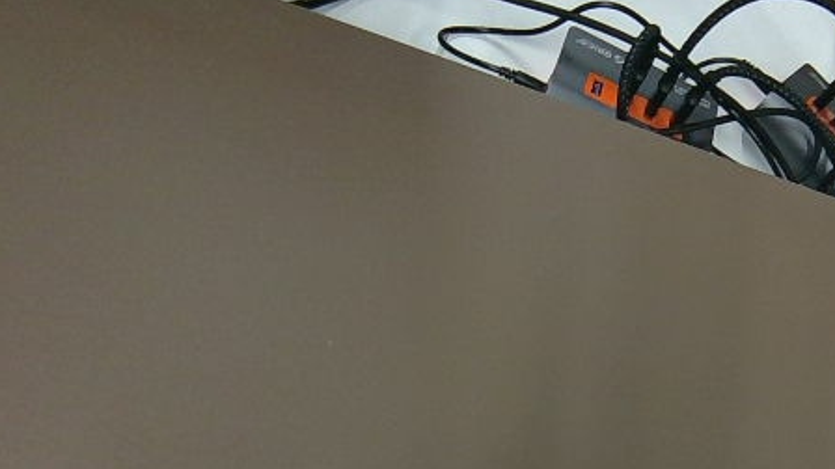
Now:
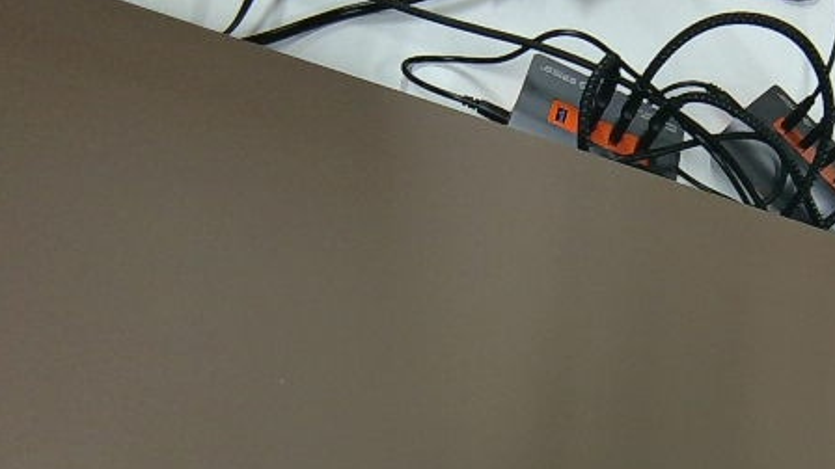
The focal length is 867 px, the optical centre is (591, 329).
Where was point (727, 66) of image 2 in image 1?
[758, 43]
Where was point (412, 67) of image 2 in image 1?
[448, 37]
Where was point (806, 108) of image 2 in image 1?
out of view
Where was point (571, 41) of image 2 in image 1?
[609, 13]
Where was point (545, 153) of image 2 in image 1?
[586, 123]
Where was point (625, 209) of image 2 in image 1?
[665, 181]
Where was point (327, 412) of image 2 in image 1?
[374, 374]
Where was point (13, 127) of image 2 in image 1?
[64, 84]
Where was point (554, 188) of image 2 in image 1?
[595, 159]
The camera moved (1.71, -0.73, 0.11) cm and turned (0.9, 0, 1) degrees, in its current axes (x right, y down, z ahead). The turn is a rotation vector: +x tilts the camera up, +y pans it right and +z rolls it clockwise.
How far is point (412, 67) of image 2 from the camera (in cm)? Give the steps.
Match in image 1: (448, 37)
Lens distortion: small
With the camera's turn undone = (448, 37) rotated by (-0.9, 0, -1) degrees = (444, 55)
Disparity in x = 444 - 412 = 32 px
Pixels from centre = 444 - 591 = -147 px
Depth = (focal length * move right - pixels from centre * move ahead) / disparity = (867 * 1.71 - (-147) * 0.11) / 32 = (1482.57 - (-16.17)) / 32 = 1498.74 / 32 = 46.8 cm
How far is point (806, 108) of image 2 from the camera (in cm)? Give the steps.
Match in image 1: out of view, so can't triangulate
Estimated depth ~ 49.7 cm
